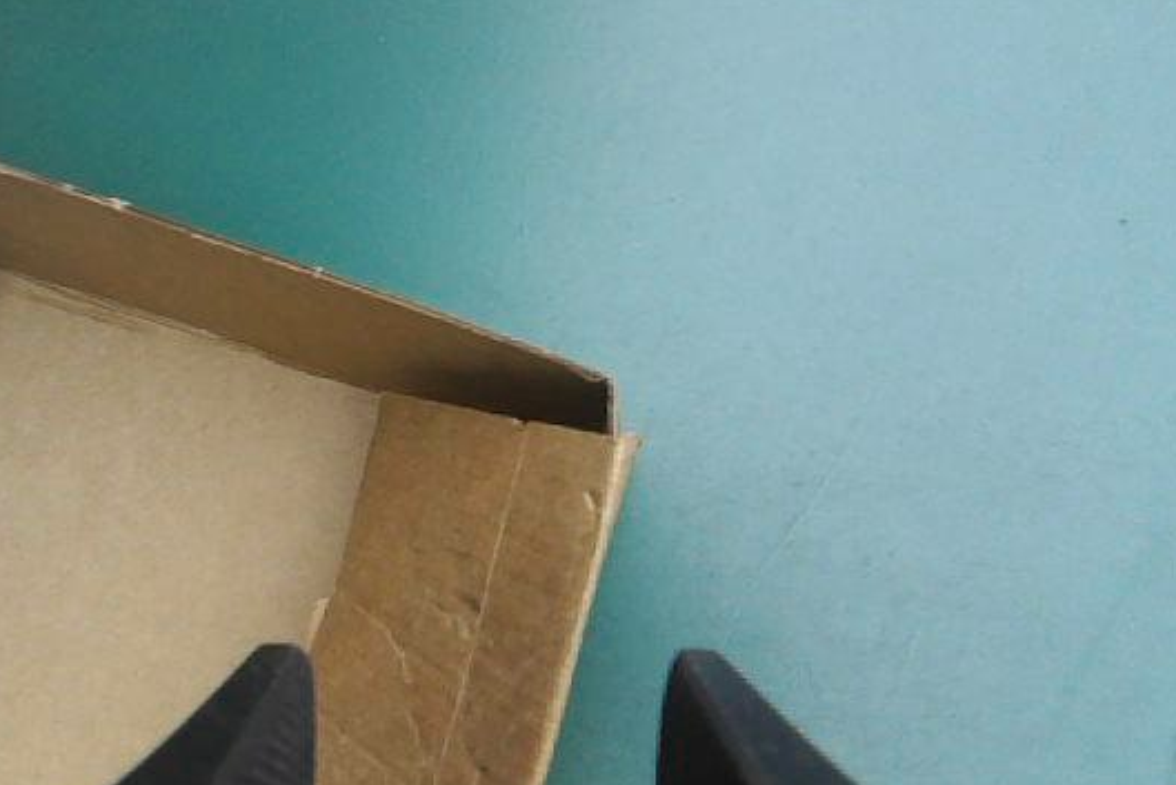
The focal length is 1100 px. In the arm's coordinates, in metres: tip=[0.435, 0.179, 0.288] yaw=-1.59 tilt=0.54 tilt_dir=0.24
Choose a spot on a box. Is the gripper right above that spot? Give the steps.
Box: at (167, 450)
Where the gripper would land: (543, 683)
Offset right in the image ≈ -0.125 m
Offset up in the image ≈ 0.060 m
Image right, in the arm's axes = (cos(yaw), sin(yaw)) = (cos(-1.59), sin(-1.59)) = (-0.019, -1.000)
Image up, in the arm's axes = (-sin(yaw), cos(yaw)) = (1.000, -0.019)
Move = offset right × image right + offset up × image up = -0.125 × (-0.019, -1.000) + 0.060 × (1.000, -0.019) = (0.062, 0.124) m
Goal = tip + move = (0.435, 0.179) + (0.062, 0.124) = (0.497, 0.303) m
Distance to move = √(0.062² + 0.124²) = 0.139 m
Lined up (within 0.02 m)? 0.139 ≥ 0.02, so no
